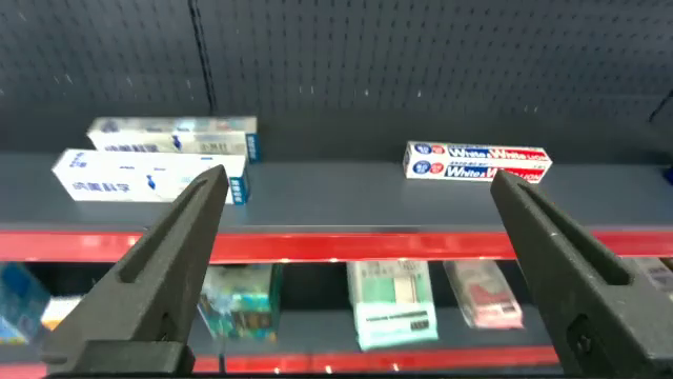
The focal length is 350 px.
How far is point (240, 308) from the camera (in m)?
0.603
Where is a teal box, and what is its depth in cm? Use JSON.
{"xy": [239, 301], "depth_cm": 58.3}
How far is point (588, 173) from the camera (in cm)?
51.6
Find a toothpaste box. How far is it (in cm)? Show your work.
Location: (435, 161)
Edge pixels: (404, 159), (549, 166)
Span in the image = √((549 - 404)² + (166 - 159)²) = 145 px
Real span ≈ 19.8 cm
Distance = focal length × real span / span in the image = 350 × 19.8 / 145 = 47.8 cm
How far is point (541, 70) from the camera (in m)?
0.624
